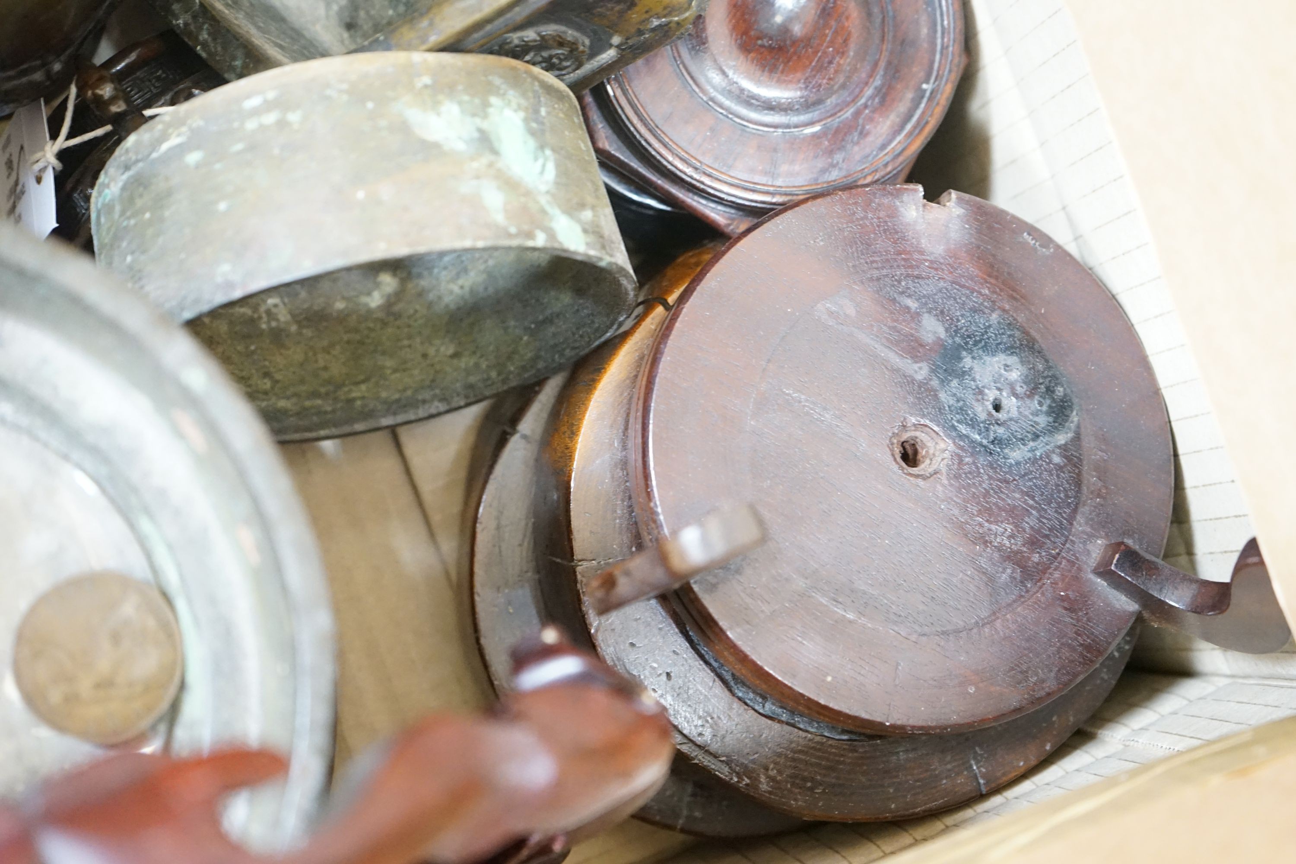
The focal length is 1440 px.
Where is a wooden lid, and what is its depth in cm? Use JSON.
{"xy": [907, 459], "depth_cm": 29.4}
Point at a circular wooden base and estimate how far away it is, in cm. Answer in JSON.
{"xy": [653, 641], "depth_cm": 29.6}
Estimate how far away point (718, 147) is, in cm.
33.0
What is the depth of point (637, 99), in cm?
32.0
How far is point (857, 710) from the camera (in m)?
0.27
